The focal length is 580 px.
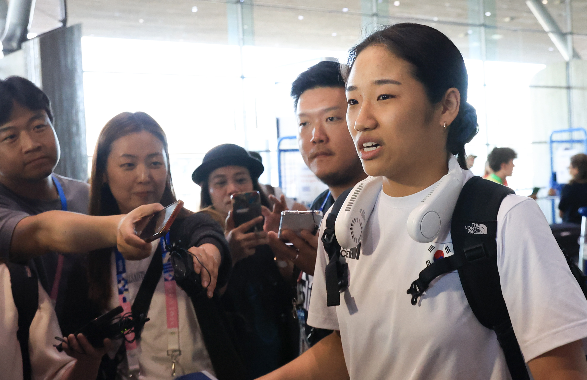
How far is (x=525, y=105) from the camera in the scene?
11.8 metres

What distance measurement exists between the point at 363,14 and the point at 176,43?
3.31 meters

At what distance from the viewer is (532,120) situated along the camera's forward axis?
470 inches

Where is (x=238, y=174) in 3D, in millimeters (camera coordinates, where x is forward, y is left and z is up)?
(2297, 214, 60)

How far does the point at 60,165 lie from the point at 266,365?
4221 millimetres

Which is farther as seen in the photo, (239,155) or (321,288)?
(239,155)

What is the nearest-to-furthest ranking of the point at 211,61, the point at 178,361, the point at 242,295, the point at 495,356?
the point at 495,356 < the point at 178,361 < the point at 242,295 < the point at 211,61

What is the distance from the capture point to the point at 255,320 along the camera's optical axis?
2089mm

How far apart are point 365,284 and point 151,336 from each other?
80 centimetres

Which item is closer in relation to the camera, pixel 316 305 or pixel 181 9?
pixel 316 305

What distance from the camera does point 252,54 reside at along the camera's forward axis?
340 inches

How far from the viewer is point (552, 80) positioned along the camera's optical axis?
11976mm

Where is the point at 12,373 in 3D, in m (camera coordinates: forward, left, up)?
(1.42, 0.68, -0.45)

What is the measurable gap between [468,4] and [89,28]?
6.83m

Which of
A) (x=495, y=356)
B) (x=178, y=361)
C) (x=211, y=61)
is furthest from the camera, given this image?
(x=211, y=61)

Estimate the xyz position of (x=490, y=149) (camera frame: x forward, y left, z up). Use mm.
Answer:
(11073, -3795, 785)

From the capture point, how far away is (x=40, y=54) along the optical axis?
5540 millimetres

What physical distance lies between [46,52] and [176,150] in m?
1.51

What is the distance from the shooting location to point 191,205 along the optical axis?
2.33 meters

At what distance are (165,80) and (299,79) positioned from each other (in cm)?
636

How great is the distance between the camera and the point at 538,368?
0.89 m

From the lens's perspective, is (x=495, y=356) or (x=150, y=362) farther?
(x=150, y=362)

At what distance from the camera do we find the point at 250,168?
2.37 metres
